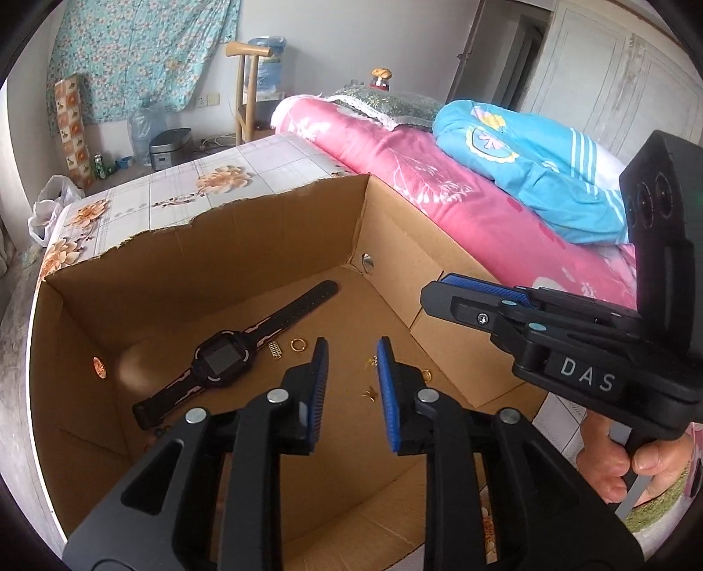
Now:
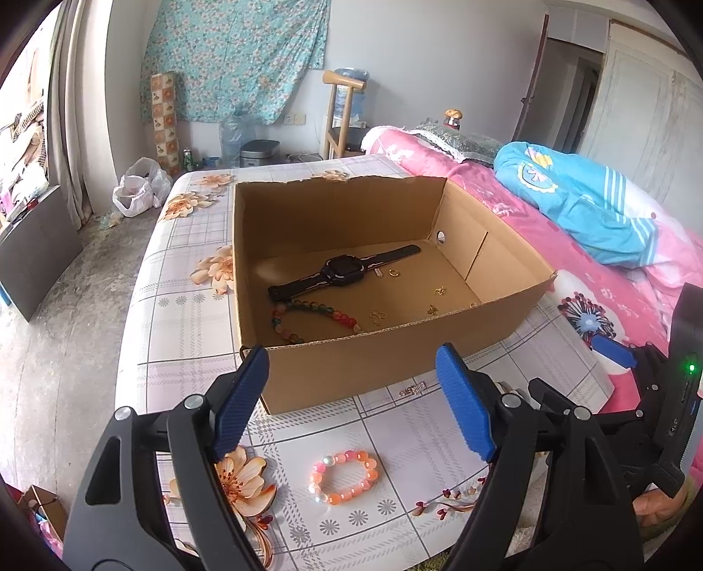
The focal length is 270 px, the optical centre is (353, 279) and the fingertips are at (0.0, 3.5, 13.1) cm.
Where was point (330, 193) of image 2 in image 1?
[173, 248]
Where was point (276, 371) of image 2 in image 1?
out of view
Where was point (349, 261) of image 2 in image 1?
[227, 343]
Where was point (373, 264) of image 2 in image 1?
[265, 338]
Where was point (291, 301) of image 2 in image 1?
[162, 424]
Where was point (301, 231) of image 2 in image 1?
[154, 307]
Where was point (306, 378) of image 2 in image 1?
out of view
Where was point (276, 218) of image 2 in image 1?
[111, 302]
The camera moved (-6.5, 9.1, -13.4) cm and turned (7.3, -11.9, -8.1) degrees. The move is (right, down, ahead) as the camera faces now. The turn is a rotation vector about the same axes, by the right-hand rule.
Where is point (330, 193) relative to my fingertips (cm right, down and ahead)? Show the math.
Same point in image 1: (173, 248)
Lens distortion: too large to triangulate
Depth ≈ 32.5 cm
Right of the camera ≈ -2.9 cm
Down from the camera ≈ -10.7 cm
Offset = (right, down, depth) − fingertips = (-2.9, -10.7, 32.5) − (0.0, 3.5, 13.1) = (-2.9, -14.2, 19.4) cm
Between the fingers? no
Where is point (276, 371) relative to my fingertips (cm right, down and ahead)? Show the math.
Same point in image 1: out of view, so can't triangulate
Depth ≈ 15.2 cm
Right of the camera ≈ -4.7 cm
Down from the camera ≈ 5.6 cm
Offset = (right, down, depth) − fingertips = (-4.7, 5.6, 15.2) − (0.0, 3.5, 13.1) = (-4.7, 2.1, 2.1) cm
Between the fingers? no
